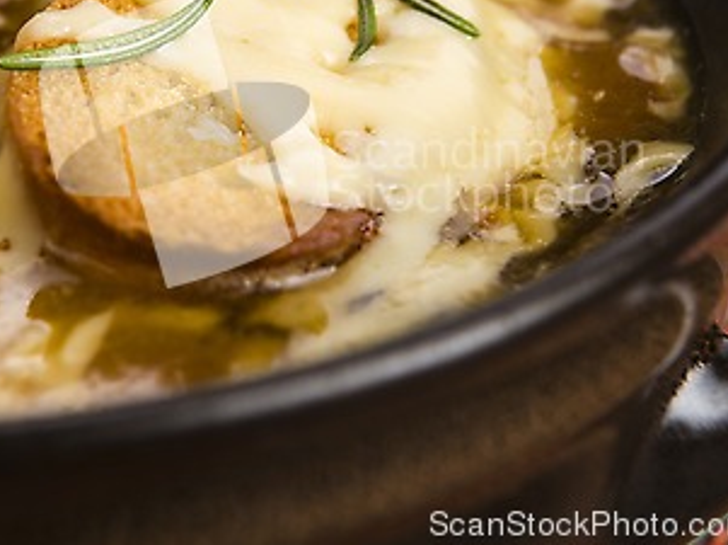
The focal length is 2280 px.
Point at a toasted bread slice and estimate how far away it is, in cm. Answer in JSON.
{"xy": [172, 153], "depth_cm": 25.9}
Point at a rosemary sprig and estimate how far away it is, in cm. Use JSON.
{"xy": [119, 42], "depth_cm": 26.1}
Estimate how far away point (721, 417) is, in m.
0.249
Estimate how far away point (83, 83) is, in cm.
26.4
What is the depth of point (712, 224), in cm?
22.0
